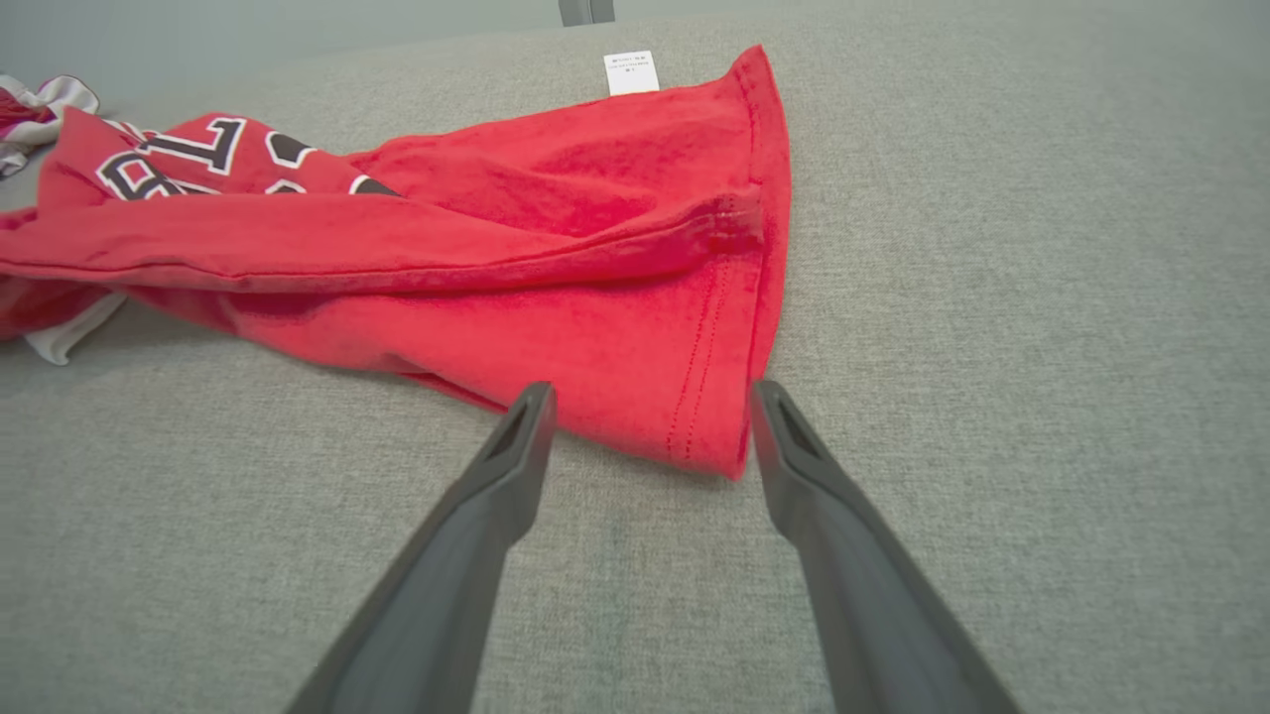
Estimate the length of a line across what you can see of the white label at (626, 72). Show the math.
True size ≈ 2.5 cm
Endpoints: (607, 75), (655, 70)
Size in pixels = √((655 − 607)² + (75 − 70)²) = 48 px
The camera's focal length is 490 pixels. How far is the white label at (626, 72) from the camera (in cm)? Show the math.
Distance from the camera = focal length × true size ÷ size in pixels = 490 × 2.5 ÷ 48 = 25.5 cm
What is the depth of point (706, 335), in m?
0.16
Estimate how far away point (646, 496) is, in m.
0.14
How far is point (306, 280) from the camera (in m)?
0.17
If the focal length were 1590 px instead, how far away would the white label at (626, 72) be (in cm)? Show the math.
Distance from the camera = focal length × true size ÷ size in pixels = 1590 × 2.5 ÷ 48 = 82.8 cm
